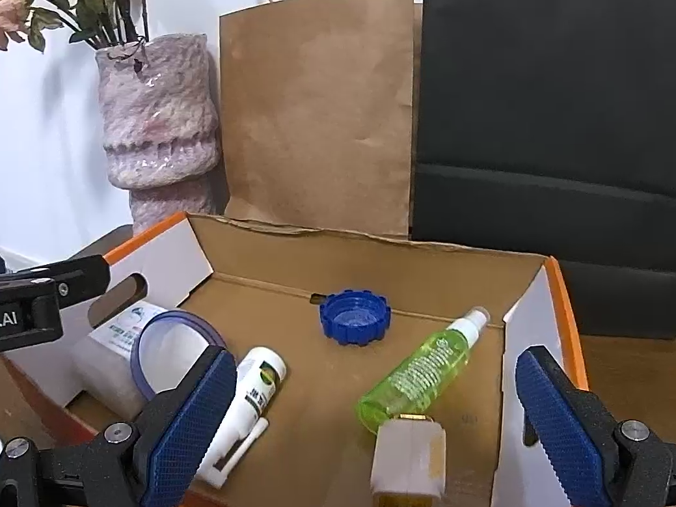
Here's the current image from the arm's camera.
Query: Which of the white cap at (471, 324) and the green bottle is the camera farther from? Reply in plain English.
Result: The white cap sits farther back.
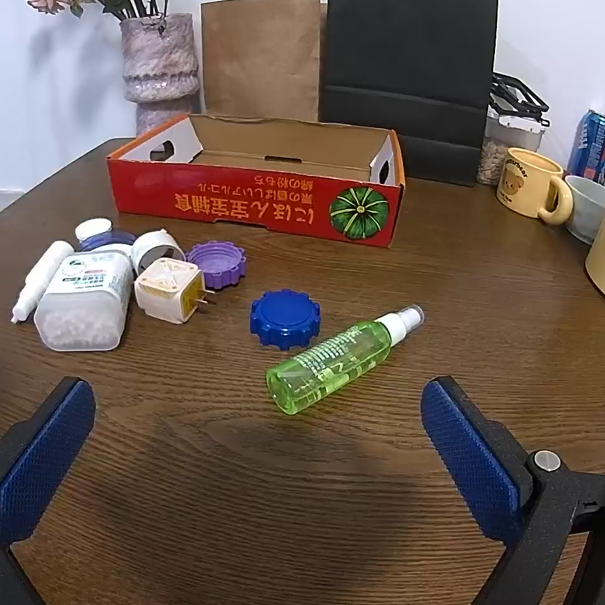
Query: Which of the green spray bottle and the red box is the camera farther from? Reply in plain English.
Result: The red box sits farther back.
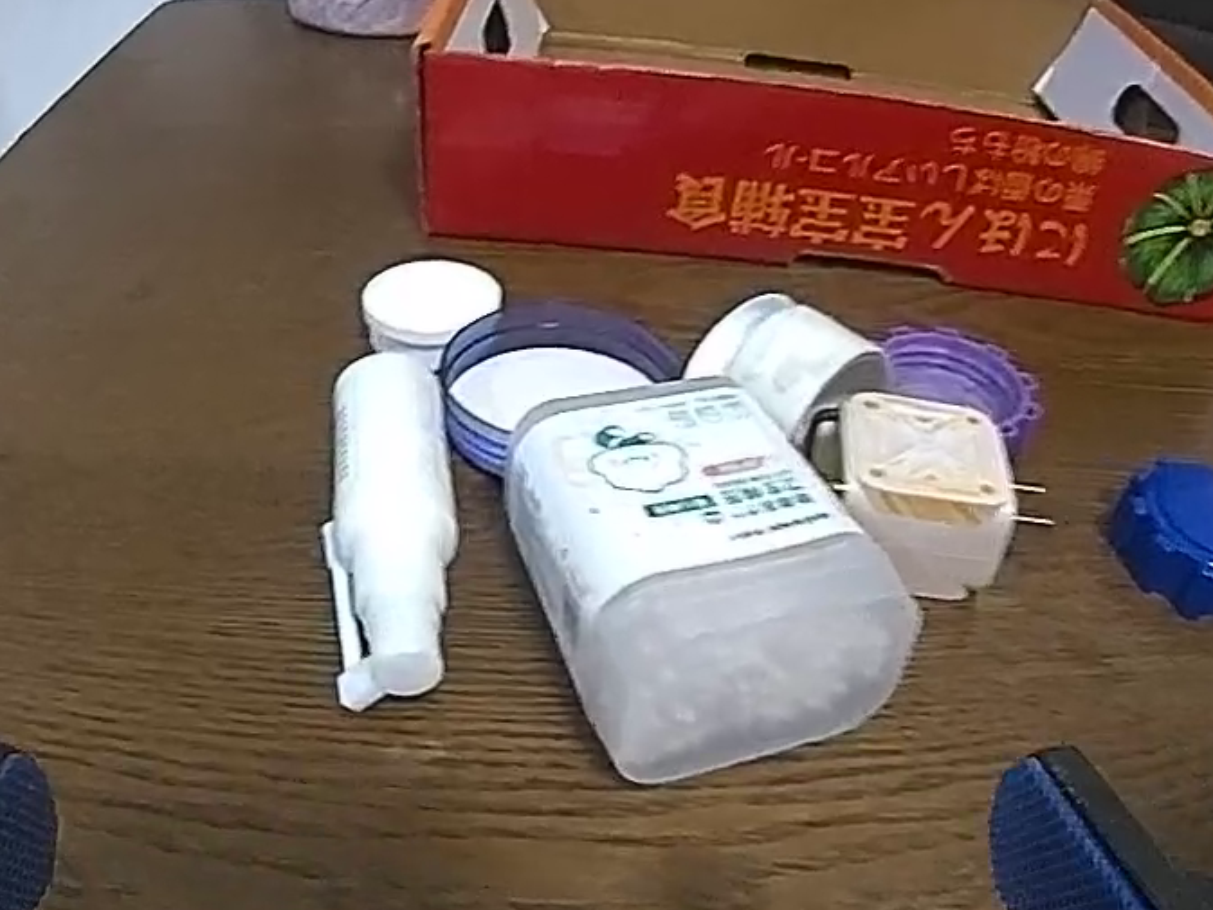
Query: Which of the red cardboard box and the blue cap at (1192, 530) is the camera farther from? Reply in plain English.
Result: The red cardboard box sits farther back.
